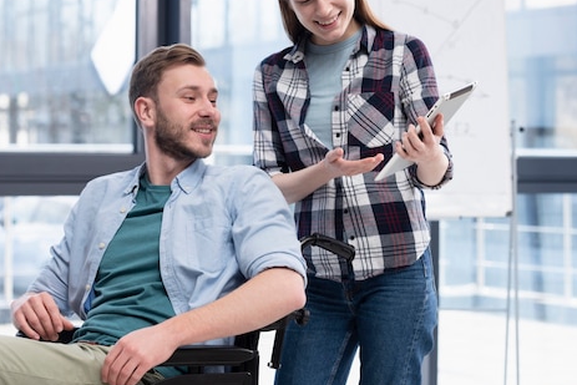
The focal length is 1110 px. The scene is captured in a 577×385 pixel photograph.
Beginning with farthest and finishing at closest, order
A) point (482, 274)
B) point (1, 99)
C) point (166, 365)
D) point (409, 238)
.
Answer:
1. point (482, 274)
2. point (1, 99)
3. point (409, 238)
4. point (166, 365)

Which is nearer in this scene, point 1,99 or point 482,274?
point 1,99

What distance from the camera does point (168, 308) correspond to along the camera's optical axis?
2.00m

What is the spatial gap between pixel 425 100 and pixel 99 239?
676mm

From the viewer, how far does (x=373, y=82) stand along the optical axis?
216 cm

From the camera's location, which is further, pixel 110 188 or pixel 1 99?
pixel 1 99

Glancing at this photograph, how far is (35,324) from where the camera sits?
79.8 inches

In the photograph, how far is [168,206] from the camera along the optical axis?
6.82 feet

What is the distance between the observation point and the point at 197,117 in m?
2.12

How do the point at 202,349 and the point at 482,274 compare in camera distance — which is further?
the point at 482,274

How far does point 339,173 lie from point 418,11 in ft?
5.58

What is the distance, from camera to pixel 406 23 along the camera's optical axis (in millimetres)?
3616

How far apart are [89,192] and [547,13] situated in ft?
9.15

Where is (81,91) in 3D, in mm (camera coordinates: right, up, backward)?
(-706, 345, -3814)

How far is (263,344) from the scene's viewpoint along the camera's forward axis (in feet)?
12.8

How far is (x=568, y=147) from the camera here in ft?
14.9

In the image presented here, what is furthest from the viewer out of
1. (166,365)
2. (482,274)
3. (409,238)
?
(482,274)

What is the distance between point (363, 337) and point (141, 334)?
0.54 meters

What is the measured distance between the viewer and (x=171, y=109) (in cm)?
212

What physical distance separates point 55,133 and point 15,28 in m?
0.37

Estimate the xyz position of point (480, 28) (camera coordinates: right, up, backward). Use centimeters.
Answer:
(64, 55, -368)

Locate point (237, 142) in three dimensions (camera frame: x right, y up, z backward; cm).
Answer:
(-19, 18, -404)

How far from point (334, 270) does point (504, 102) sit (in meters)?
1.72
